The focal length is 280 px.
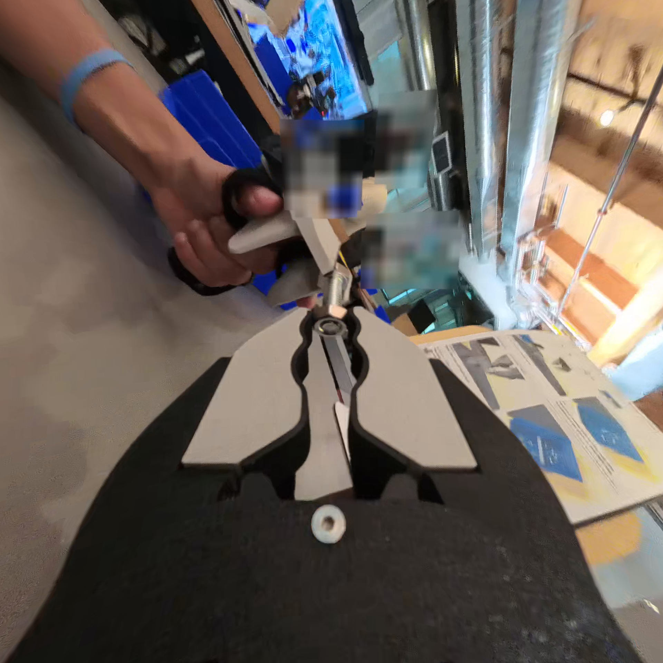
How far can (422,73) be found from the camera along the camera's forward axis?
390.6 centimetres

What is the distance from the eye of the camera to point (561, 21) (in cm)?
206.8

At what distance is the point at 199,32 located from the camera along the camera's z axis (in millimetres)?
524

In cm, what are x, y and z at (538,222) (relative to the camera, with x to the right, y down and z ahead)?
(308.4, -162.6, 415.1)

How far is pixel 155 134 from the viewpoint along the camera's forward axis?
22.0 centimetres

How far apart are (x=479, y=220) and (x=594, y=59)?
2.24m

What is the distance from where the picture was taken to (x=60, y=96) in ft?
0.68

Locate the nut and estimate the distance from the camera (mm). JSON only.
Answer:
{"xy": [328, 311], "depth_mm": 129}

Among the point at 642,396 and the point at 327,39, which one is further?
the point at 327,39

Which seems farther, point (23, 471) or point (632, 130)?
point (632, 130)

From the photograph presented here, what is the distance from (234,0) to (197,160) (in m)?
1.14

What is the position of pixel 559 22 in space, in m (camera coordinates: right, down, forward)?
(1.696, -2.300, 2.072)

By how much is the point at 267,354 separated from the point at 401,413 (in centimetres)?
4.8

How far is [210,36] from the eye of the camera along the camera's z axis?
53.1cm

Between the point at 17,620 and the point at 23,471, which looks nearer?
the point at 17,620

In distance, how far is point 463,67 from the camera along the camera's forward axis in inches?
118.48

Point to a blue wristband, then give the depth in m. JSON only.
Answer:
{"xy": [89, 71], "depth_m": 0.202}

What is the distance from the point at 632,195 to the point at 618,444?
3.54 m

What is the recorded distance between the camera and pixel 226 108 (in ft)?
1.35
